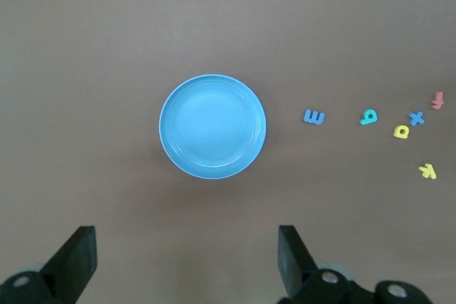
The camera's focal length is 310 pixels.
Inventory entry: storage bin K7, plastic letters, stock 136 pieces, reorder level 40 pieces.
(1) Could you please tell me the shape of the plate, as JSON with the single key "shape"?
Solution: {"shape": "round"}
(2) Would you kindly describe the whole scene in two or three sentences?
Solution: A blue plate lies on a plain grey-brown surface, with six small letter-like pieces in blue, teal, yellow and pinkish red scattered to its right. Two dark gripper fingers reach in from the bottom of the view.
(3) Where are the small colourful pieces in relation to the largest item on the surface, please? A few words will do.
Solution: To the right of the plate
(4) need width of the blue plate at (212,126)
Solution: About 19.7 centimetres, judging by the image.
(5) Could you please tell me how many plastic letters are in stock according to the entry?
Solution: 136 pieces
